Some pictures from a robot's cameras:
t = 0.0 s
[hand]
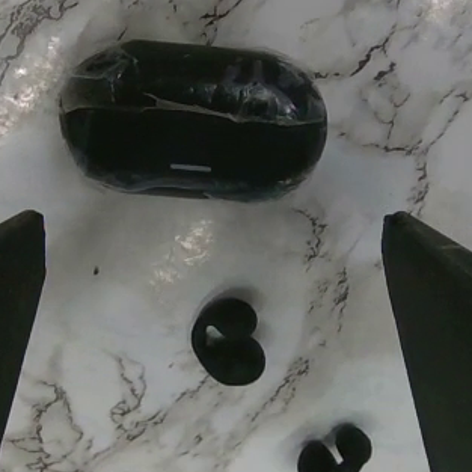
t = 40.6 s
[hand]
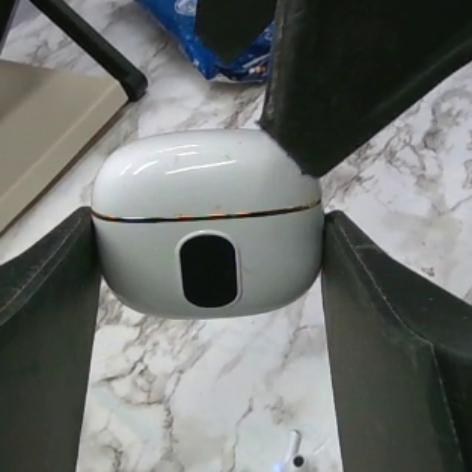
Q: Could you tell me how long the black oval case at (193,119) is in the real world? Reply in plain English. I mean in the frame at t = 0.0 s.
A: 6.5 centimetres, roughly.
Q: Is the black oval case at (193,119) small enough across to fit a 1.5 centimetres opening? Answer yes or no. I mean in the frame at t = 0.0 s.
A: No
